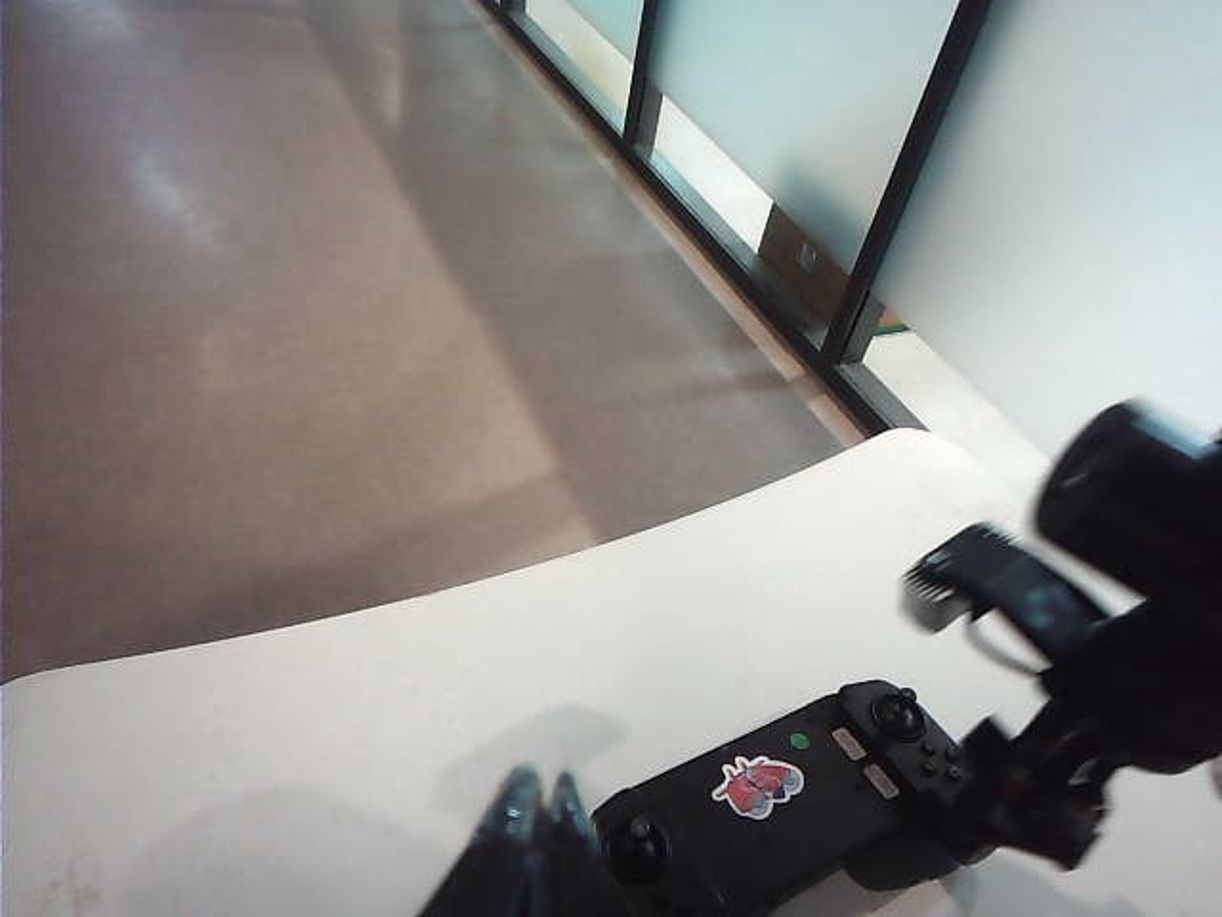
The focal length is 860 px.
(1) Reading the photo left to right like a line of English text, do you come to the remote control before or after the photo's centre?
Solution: After
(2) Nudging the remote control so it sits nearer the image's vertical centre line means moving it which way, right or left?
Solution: Left
